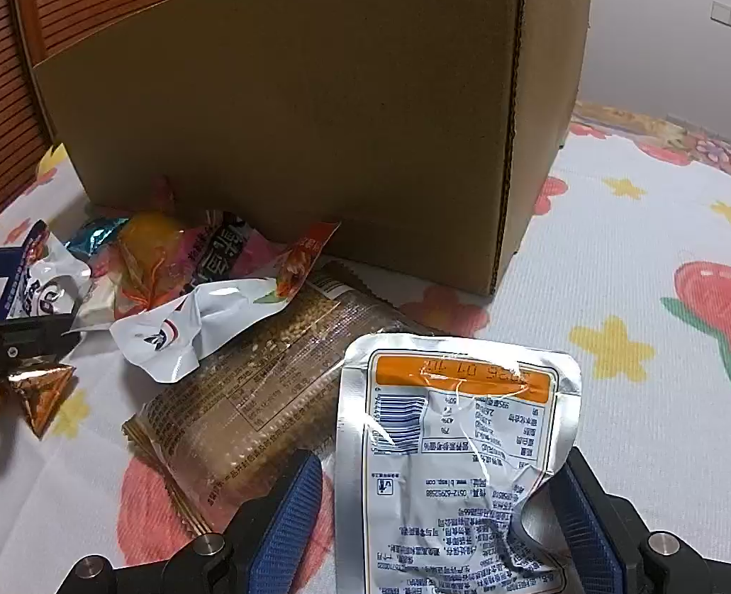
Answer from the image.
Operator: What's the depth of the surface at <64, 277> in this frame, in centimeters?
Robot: 17.5 cm.
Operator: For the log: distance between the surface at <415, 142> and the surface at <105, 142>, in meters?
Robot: 0.193 m.
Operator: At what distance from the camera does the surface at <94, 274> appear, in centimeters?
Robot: 18.4 cm.
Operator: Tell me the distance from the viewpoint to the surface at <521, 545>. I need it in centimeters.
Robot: 8.8 cm.
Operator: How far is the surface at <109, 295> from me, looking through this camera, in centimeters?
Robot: 17.5 cm.
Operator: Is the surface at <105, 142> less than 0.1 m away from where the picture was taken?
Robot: No.
